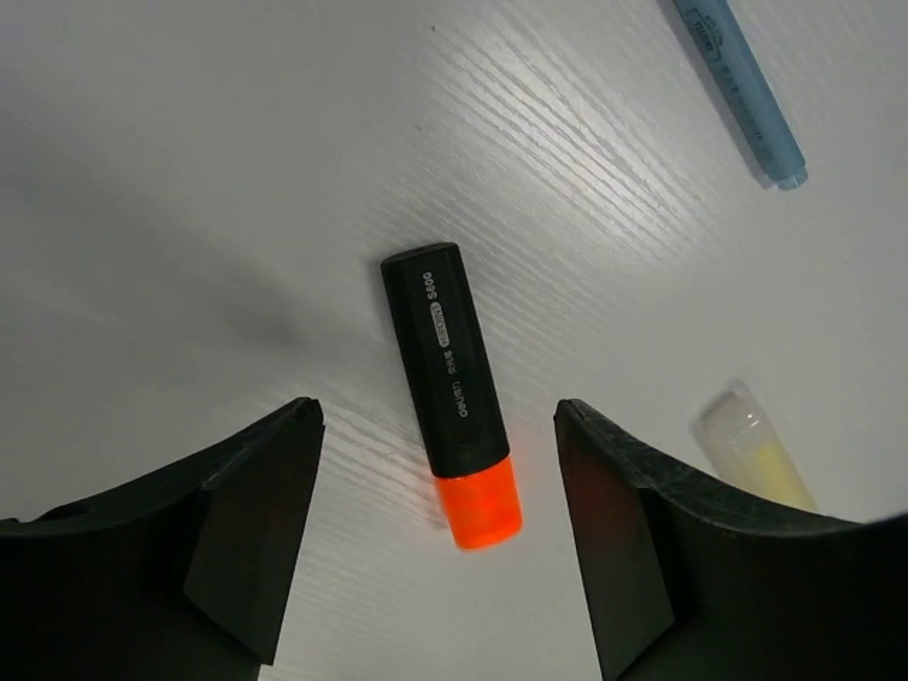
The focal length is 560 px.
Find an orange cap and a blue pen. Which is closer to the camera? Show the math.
Orange cap: at (480, 502), depth ≈ 18.4 cm
Blue pen: at (711, 21), depth ≈ 15.9 cm
Compare the depths: 15.9 < 18.4
Closer to the camera: blue pen
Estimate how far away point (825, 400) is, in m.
0.23
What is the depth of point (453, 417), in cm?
17.1
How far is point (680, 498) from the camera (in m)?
0.08
